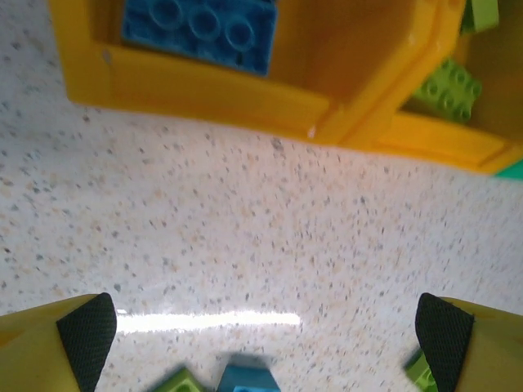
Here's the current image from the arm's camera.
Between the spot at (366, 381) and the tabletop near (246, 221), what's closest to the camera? The nearer one is the tabletop near (246, 221).
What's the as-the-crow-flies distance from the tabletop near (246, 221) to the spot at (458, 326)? Roughly 12.4 cm.
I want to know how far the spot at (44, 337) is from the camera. It's roughly 6.5 cm from the lens.
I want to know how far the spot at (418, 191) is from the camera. The camera is 22.7 cm from the spot at (418, 191).
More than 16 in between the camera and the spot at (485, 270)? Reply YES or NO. NO
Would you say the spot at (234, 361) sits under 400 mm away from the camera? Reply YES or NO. YES
